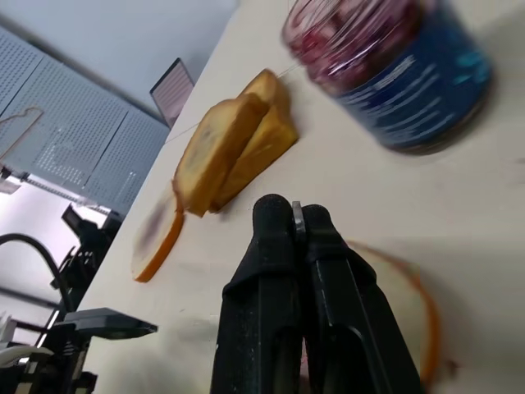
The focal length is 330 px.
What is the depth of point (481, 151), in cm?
13.2
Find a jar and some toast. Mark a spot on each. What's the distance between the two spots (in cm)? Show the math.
Jar: pixel (398, 61), depth ≈ 11.6 cm
Toast: pixel (226, 127), depth ≈ 27.5 cm
Gap across the image ≈ 7.8 cm
Depth gap = 27.5 - 11.6 = 15.9 cm
Straight-line distance = √(gap across the image² + depth gap²) = √(7.8² + 15.9²) = 17.7 cm
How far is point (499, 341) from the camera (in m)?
0.098
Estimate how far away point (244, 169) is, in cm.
27.0
